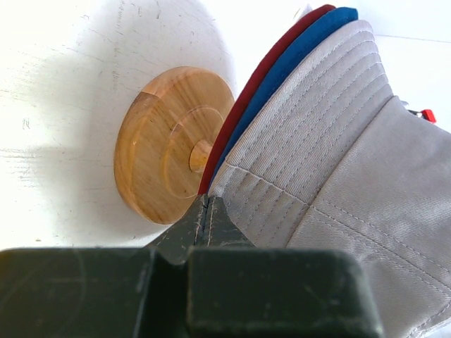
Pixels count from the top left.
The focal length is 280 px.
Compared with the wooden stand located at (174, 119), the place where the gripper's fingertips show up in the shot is lower.
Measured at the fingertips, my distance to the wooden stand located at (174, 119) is 0.104m.
